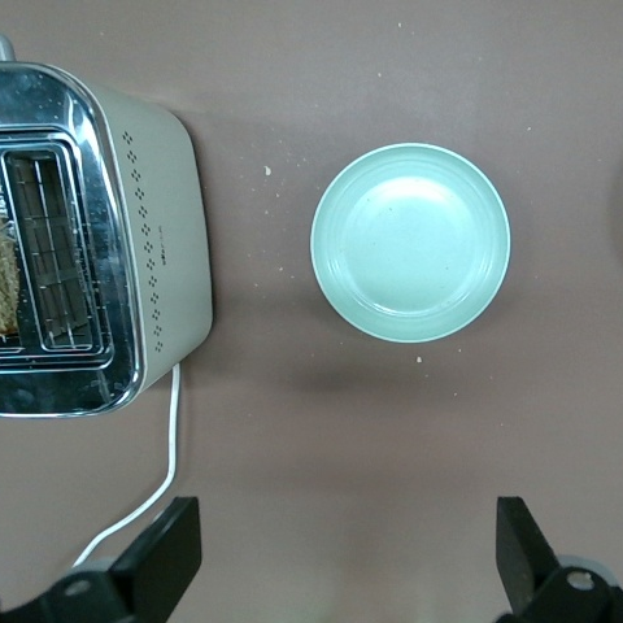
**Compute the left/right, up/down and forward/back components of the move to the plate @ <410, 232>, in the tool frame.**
Right by 39 millimetres, up by 117 millimetres, forward by 365 millimetres.

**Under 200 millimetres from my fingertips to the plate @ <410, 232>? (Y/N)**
N.

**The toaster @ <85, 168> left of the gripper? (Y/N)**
Y.

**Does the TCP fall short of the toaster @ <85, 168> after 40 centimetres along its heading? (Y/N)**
N.

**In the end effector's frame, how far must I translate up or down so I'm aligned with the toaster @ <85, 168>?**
Up by 146 millimetres.

